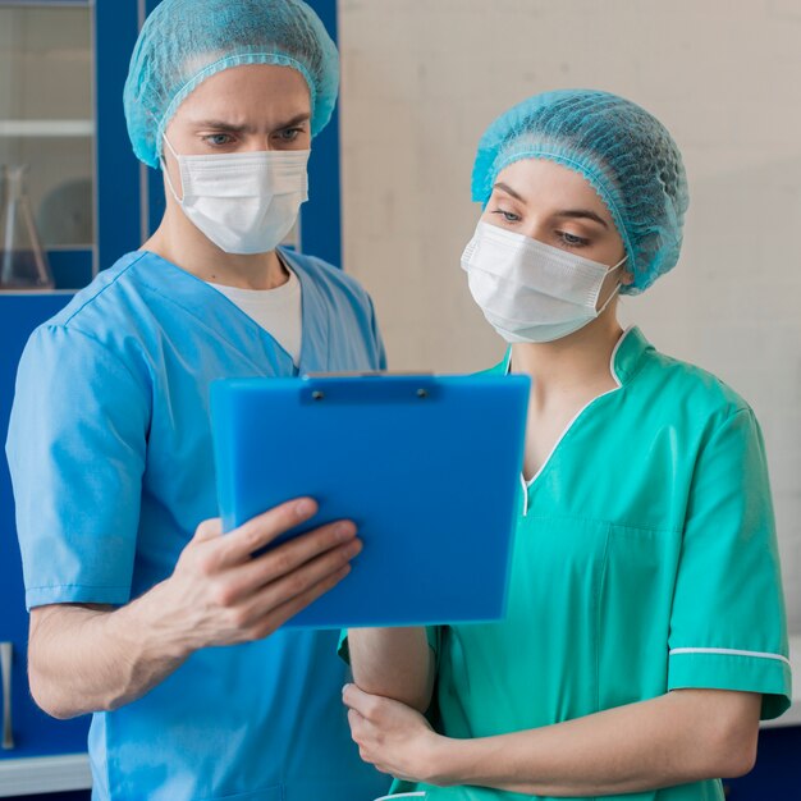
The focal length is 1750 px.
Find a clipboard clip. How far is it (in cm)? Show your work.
Pixel: (367, 387)
Edge pixels: (302, 388), (436, 387)
Size in pixels = √((436 - 302)² + (388 - 387)²) = 134 px
Real size ≈ 9.9 cm
Distance from the camera = focal length × real size / size in pixels = 1750 × 9.9 / 134 = 129.3 cm
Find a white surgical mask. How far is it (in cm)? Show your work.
Pixel: (532, 285)
Edge pixels: (462, 259), (602, 311)
Size in pixels = √((602 - 462)² + (311 - 259)²) = 149 px
Real size ≈ 14.2 cm
Distance from the camera = focal length × real size / size in pixels = 1750 × 14.2 / 149 = 166.8 cm
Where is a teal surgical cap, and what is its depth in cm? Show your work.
Pixel: (605, 164)
Edge pixels: (513, 108), (682, 223)
Size in pixels = √((682 - 513)² + (223 - 108)²) = 204 px
Real size ≈ 19.5 cm
Distance from the camera = focal length × real size / size in pixels = 1750 × 19.5 / 204 = 167.3 cm
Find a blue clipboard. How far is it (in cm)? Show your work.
Pixel: (385, 485)
Edge pixels: (211, 406), (511, 541)
Size in pixels = √((511 - 211)² + (541 - 406)²) = 329 px
Real size ≈ 24.9 cm
Distance from the camera = focal length × real size / size in pixels = 1750 × 24.9 / 329 = 132.4 cm
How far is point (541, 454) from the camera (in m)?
1.647
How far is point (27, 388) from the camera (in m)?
1.636
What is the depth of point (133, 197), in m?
2.246
